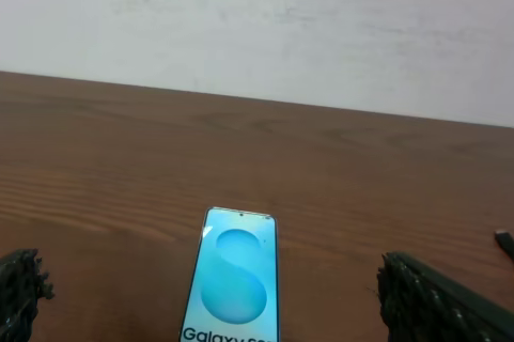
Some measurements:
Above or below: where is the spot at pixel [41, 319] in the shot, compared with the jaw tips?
below
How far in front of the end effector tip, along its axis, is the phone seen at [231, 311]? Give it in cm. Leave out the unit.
10.3
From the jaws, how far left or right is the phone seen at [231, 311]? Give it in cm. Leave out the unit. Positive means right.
1.8
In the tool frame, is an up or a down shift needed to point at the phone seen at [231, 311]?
down
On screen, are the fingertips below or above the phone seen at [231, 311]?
above
